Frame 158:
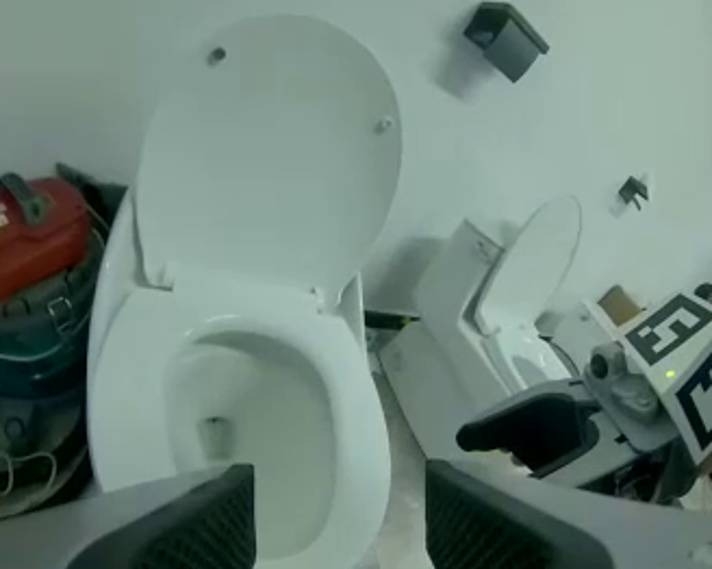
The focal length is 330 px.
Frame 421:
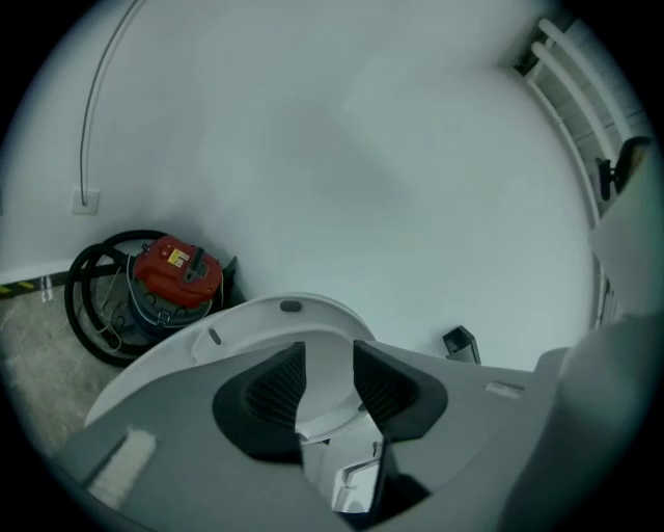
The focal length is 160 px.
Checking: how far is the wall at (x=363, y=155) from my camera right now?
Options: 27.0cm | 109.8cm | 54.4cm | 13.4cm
54.4cm
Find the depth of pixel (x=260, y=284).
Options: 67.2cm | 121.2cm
67.2cm
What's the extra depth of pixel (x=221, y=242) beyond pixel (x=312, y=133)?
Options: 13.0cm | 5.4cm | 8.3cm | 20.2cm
13.0cm
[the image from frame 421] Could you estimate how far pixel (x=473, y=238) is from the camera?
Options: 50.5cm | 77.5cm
50.5cm
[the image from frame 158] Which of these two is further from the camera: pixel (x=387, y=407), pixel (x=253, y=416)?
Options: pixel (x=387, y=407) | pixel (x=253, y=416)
pixel (x=387, y=407)
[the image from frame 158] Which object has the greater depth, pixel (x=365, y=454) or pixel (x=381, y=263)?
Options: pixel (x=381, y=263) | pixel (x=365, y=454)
pixel (x=381, y=263)
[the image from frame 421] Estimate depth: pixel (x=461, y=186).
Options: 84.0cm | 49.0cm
49.0cm
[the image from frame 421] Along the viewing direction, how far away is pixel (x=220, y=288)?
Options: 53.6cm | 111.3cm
53.6cm
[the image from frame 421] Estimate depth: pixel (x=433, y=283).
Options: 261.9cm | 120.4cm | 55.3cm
55.3cm
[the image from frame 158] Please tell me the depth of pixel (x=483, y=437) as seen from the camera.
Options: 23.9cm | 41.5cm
23.9cm
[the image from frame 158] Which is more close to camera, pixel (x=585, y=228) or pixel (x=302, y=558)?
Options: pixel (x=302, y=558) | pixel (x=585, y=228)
pixel (x=302, y=558)
